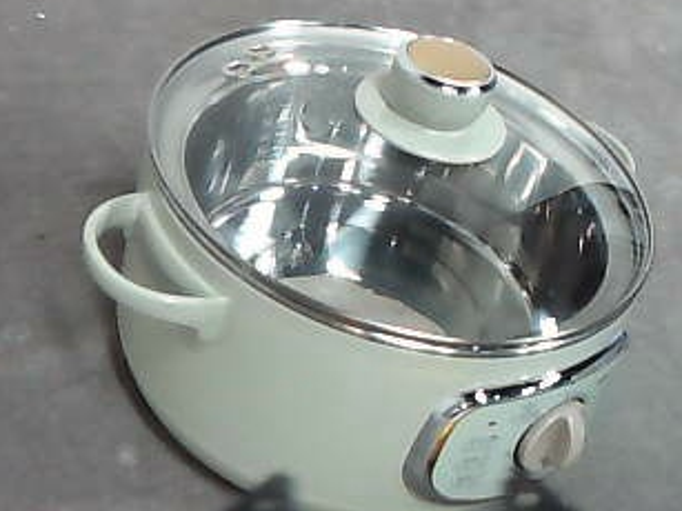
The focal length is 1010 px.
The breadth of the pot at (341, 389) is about 210 mm.
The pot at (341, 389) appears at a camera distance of 396 mm.
